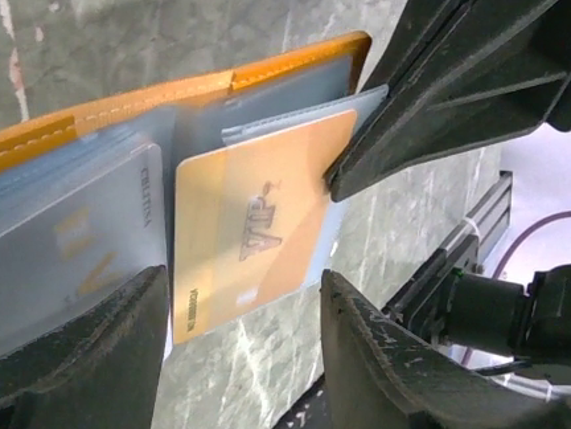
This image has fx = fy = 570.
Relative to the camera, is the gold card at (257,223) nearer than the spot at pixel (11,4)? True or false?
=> False
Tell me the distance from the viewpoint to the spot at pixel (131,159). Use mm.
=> Estimated at 131 millimetres.
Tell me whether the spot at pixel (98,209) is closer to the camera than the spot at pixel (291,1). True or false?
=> True
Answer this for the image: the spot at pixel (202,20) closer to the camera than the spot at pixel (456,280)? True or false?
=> True
